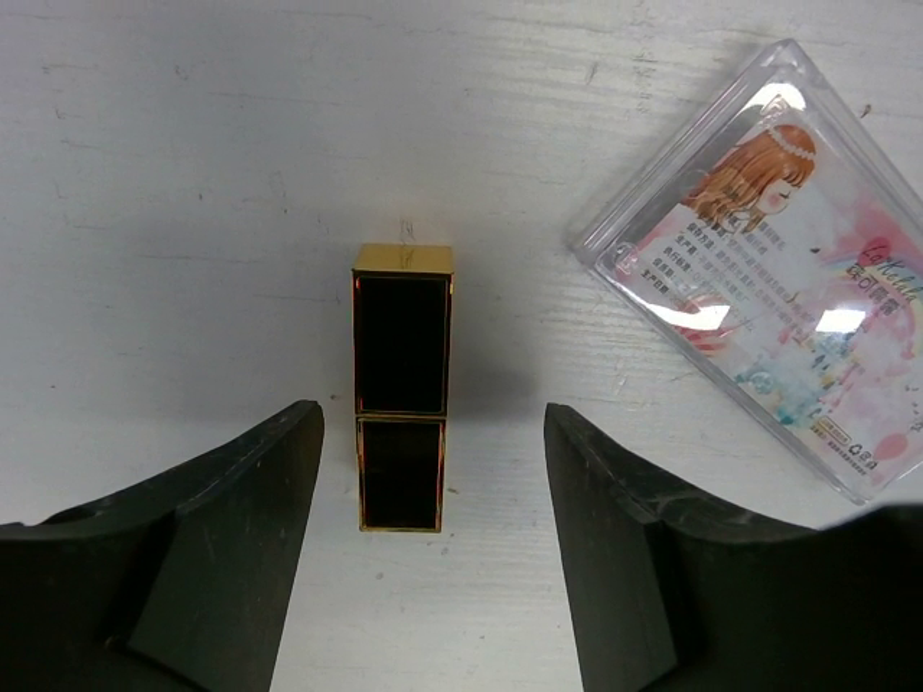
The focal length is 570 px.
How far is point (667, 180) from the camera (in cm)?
12.8
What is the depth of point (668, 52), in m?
0.13
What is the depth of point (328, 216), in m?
0.14
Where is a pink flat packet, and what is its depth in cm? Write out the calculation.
Location: (765, 274)
Opposite edges: (708, 377), (913, 191)
Apparent size = √((913 - 708)² + (377 - 191)²) = 277 px
Physical size ≈ 6.8 cm
Distance from the camera = focal length × physical size / apparent size = 570 × 6.8 / 277 = 14.0 cm
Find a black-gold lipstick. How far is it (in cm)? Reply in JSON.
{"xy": [403, 382], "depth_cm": 13.7}
